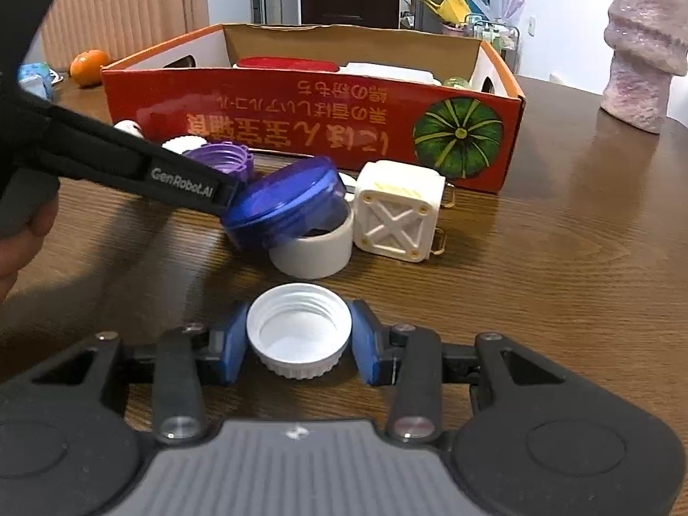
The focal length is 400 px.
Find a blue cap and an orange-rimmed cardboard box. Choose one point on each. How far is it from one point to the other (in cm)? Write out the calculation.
Blue cap: at (299, 198), depth ≈ 17.9 cm
Orange-rimmed cardboard box: at (183, 85), depth ≈ 27.8 cm
Offset in the image plane ≈ 12.4 cm
Depth offset = 27.8 − 17.9 = 9.9 cm
Straight-line distance = √(offset in the image plane² + depth offset²) = √(12.4² + 9.9²) = 15.9 cm
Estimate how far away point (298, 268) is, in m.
0.192
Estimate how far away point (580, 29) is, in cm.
95.3
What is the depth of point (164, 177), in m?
0.151
